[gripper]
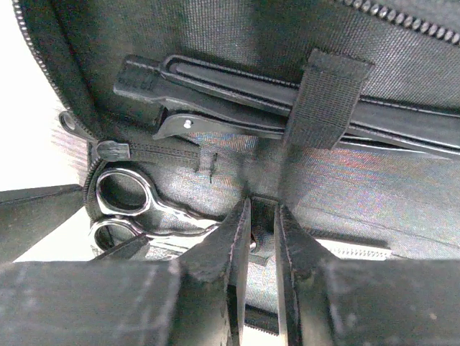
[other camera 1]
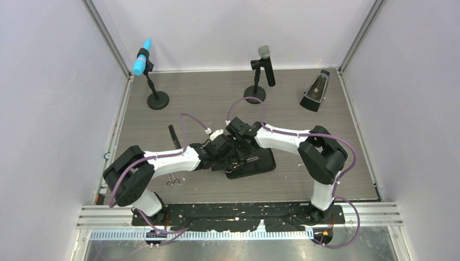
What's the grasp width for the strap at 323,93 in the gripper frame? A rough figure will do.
0.02 metres
